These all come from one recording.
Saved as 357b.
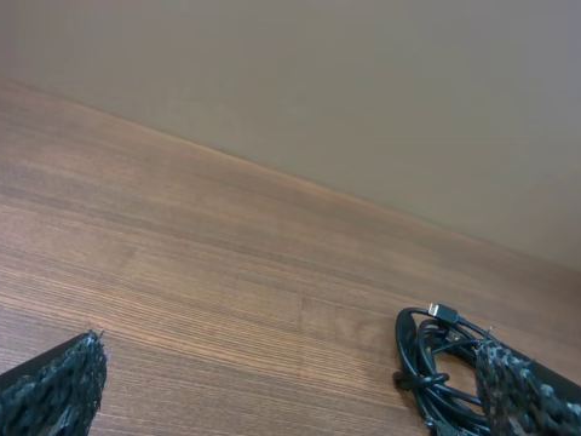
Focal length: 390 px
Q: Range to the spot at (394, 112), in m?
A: 0.58 m
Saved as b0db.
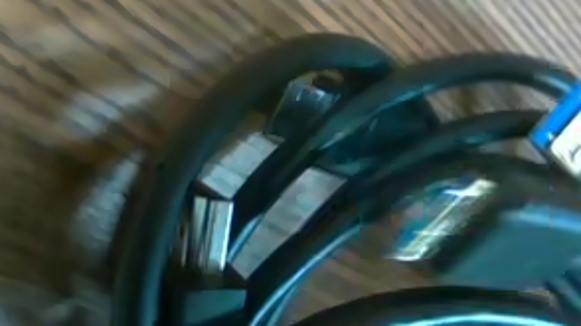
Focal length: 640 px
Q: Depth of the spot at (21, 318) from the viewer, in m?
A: 0.10 m
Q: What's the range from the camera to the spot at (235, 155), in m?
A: 0.11 m
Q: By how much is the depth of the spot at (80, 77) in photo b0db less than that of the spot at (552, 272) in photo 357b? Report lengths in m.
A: 0.60 m
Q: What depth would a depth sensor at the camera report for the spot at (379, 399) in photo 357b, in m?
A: 0.32 m
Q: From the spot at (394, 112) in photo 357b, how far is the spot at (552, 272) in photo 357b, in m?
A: 0.41 m
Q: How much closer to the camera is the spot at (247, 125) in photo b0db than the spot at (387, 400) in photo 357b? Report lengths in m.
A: 0.21 m
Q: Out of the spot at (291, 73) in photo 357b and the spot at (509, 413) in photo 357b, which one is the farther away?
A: the spot at (291, 73) in photo 357b
